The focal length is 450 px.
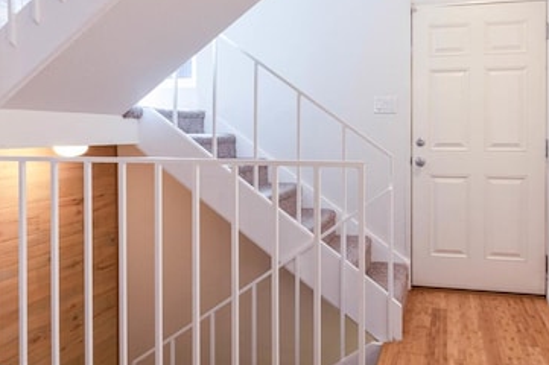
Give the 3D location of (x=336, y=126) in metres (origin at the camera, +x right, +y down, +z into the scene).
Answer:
(0.47, -0.41, 3.27)

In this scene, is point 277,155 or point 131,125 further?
point 277,155

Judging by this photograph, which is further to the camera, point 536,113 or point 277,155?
point 277,155

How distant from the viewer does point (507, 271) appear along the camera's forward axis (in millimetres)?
3012

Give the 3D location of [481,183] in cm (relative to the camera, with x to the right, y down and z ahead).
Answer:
(145, 1, 300)

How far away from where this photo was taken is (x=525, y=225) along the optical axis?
9.63ft

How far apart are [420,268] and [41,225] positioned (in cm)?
239

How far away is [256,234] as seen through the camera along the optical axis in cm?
266

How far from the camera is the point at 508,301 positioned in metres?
2.92

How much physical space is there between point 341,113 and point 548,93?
1.43m

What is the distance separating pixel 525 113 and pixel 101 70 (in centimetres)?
259

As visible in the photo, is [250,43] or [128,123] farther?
[250,43]

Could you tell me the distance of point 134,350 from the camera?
3.60 metres

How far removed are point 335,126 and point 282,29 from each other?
86cm

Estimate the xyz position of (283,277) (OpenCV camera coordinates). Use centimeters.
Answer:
(8, 65, 326)

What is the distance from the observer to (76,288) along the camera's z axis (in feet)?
10.3

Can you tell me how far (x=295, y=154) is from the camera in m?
3.32

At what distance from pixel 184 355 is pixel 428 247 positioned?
1.94 meters

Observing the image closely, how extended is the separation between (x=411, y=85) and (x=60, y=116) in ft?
7.14

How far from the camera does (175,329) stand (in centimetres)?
353

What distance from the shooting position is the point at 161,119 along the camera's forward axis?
9.16 ft
